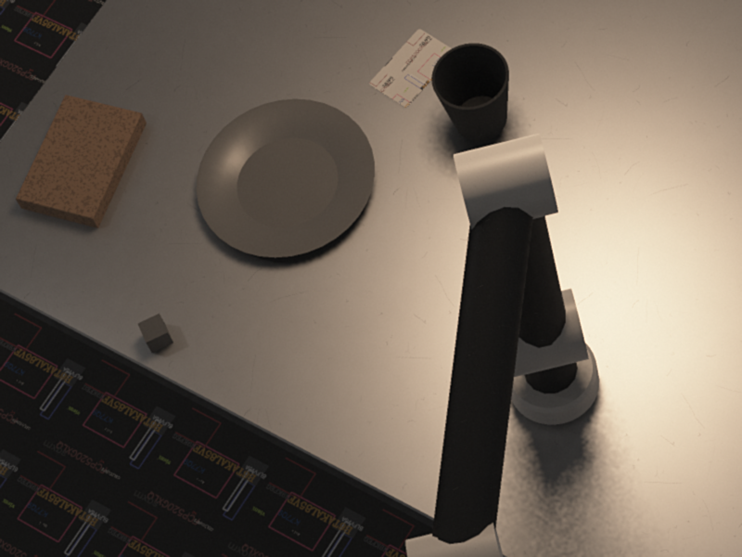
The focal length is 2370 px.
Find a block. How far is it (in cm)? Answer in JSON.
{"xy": [155, 332], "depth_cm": 242.6}
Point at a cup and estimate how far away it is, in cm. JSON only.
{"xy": [473, 89], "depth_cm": 250.7}
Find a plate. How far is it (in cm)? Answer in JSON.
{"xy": [285, 177], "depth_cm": 251.0}
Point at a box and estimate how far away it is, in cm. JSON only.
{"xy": [81, 161], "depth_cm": 254.2}
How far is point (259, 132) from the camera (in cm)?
253.5
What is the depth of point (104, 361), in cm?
340.6
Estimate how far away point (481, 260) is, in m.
1.975
